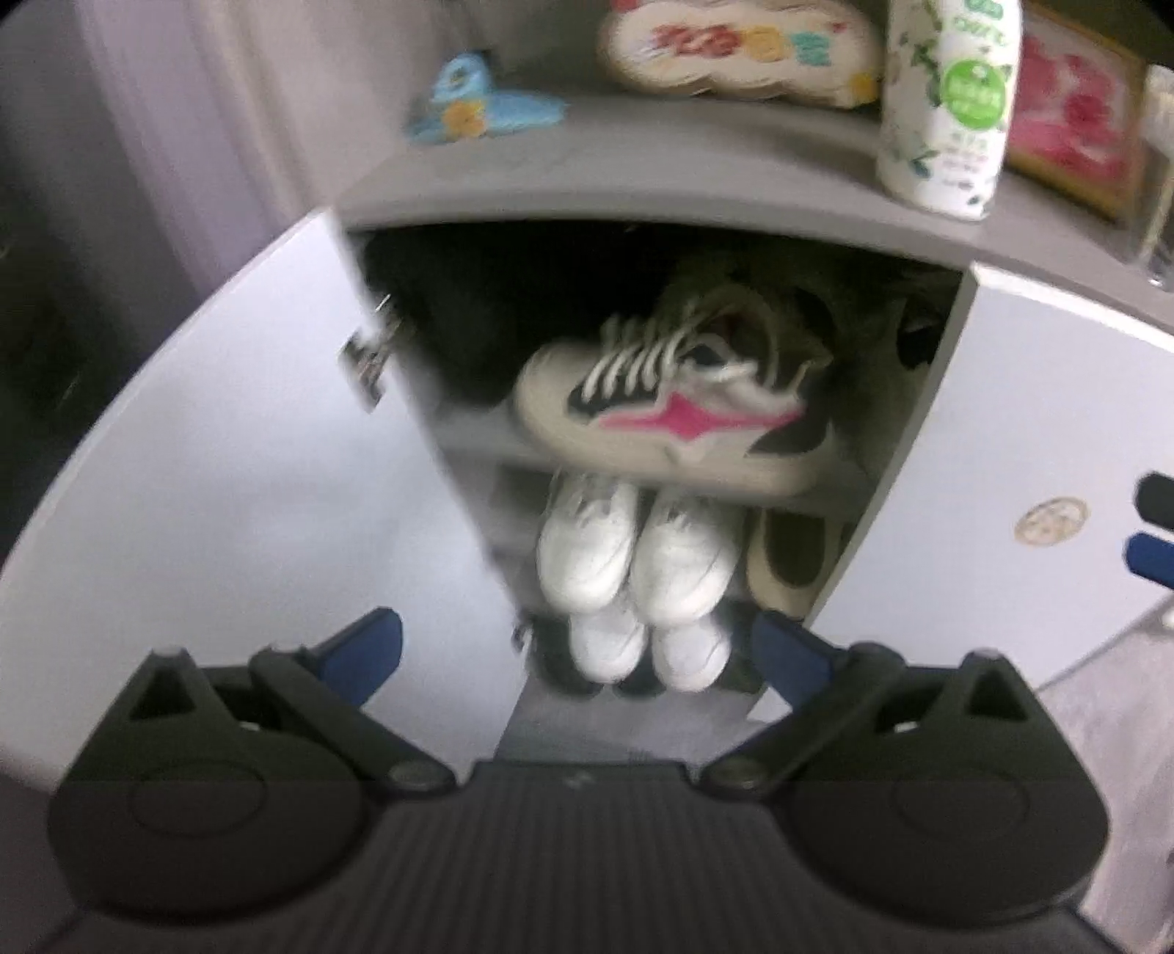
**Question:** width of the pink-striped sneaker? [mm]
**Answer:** 118 millimeters.

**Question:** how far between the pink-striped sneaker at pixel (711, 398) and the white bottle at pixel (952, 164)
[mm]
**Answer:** 211 millimeters.

